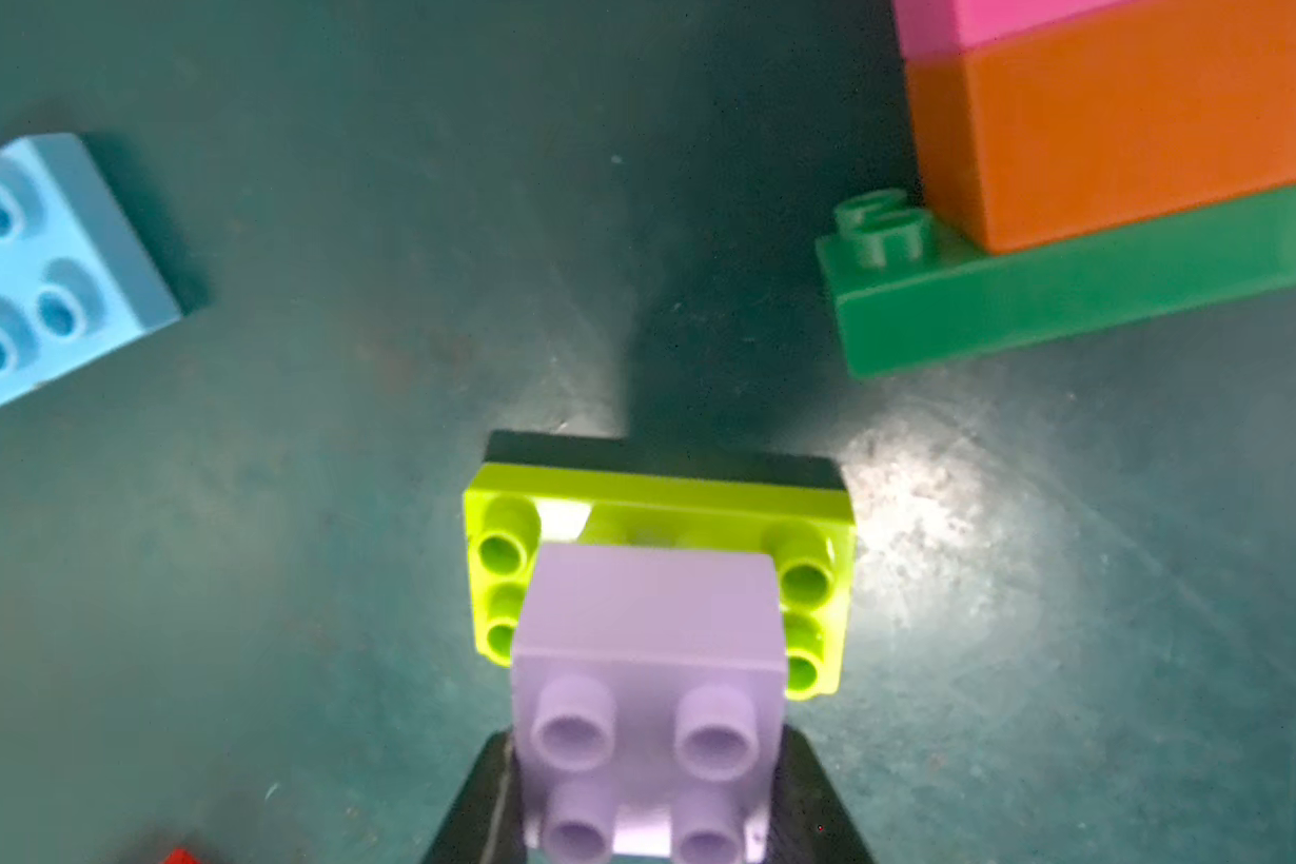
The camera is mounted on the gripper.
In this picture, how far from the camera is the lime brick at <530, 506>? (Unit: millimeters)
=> 113 mm.
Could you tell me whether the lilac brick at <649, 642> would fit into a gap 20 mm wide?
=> No.
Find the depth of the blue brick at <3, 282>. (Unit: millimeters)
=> 119 mm.
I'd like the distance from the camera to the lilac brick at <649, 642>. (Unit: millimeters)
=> 85 mm.
